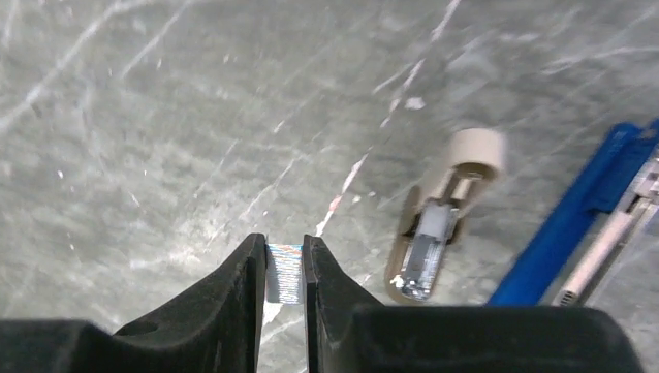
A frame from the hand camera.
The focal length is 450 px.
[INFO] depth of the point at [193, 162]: 25.2 cm
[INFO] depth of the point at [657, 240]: 24.9 cm
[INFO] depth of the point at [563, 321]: 3.5 cm
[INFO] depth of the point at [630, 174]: 22.0 cm
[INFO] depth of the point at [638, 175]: 21.8 cm
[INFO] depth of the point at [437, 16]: 23.8 cm
